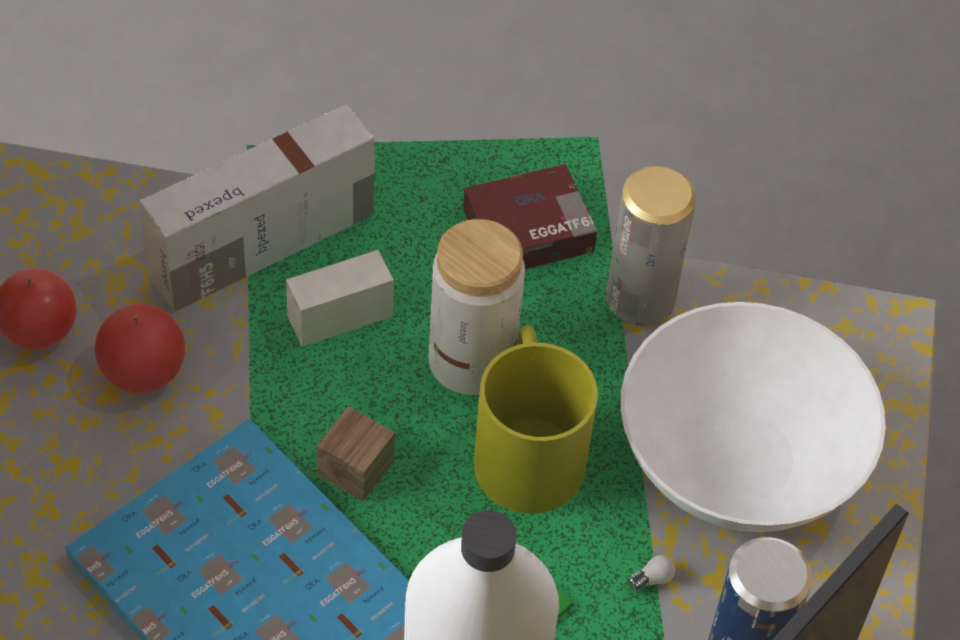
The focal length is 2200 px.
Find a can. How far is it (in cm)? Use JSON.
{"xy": [650, 245], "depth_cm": 158.0}
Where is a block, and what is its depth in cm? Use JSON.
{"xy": [339, 298], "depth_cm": 161.2}
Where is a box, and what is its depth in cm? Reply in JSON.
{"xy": [258, 207], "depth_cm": 161.8}
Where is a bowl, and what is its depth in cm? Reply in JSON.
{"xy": [752, 416], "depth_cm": 162.0}
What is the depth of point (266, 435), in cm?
159.5
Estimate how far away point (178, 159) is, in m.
2.689
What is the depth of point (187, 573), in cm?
150.8
